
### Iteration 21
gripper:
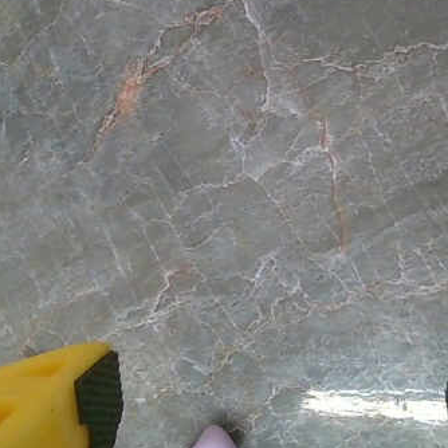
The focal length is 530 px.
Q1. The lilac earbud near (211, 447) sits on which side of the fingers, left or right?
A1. left


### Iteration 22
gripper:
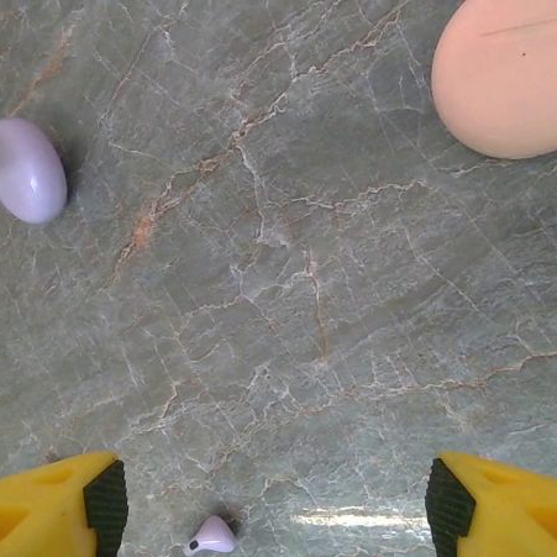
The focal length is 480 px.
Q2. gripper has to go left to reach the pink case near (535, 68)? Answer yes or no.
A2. no

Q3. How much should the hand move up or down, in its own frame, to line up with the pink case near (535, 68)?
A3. up: 7.0 cm

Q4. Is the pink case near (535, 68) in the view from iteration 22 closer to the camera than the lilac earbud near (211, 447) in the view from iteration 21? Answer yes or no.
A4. yes


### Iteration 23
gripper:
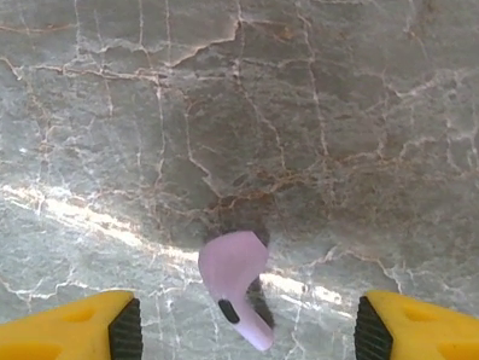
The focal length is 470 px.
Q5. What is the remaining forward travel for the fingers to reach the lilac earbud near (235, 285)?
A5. 1.1 cm


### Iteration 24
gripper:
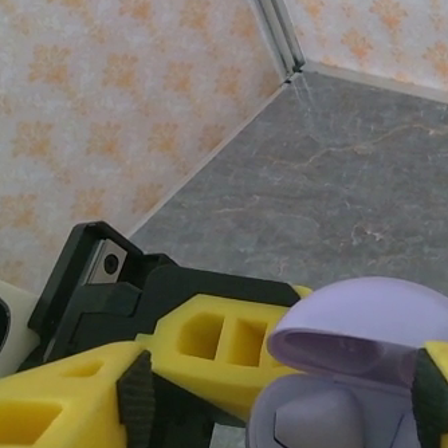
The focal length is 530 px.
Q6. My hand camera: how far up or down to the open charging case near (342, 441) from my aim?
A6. down: 1.5 cm

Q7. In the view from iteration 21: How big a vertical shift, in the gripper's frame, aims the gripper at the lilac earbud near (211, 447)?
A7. down: 10.4 cm

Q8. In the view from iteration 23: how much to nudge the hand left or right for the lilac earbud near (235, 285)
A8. left: 0.3 cm

